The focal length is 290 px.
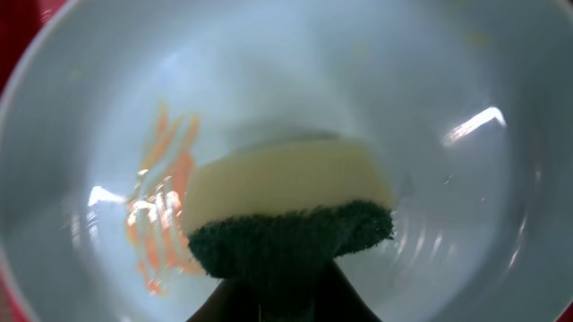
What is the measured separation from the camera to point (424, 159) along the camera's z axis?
0.326 ft

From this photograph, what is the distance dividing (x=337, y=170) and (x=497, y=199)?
6.2 cm

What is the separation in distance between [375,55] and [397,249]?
2.88 inches

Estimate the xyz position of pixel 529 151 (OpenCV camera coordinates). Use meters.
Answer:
(0.083, -0.004, 0.098)

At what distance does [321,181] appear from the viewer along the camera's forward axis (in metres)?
0.098

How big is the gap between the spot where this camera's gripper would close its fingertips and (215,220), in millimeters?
28

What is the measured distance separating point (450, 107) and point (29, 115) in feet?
0.401

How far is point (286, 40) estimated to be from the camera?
80 millimetres

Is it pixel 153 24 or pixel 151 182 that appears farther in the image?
pixel 151 182

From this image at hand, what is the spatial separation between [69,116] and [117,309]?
0.260 feet

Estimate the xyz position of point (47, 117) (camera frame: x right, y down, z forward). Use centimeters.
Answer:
(-6.6, -1.2, 7.9)

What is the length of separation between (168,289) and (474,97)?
13.1cm

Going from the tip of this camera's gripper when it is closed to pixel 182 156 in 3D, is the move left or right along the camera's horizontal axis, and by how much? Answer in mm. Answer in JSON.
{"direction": "left", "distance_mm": 33}

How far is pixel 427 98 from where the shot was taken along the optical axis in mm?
91

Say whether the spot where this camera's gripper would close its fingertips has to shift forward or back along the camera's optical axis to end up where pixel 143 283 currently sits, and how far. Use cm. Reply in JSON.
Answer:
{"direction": "forward", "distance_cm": 1.8}

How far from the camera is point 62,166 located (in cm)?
8.8

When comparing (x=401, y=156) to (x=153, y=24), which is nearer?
(x=153, y=24)

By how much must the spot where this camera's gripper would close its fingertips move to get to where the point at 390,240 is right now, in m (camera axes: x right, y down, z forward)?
(0.040, -0.004, 0.015)

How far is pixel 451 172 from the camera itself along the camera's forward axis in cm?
10.2

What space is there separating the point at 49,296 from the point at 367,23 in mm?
135

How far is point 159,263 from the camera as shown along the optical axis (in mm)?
110

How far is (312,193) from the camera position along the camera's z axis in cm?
9.9

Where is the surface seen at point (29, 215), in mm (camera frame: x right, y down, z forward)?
(-79, 16, 88)

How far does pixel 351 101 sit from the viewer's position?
0.090m
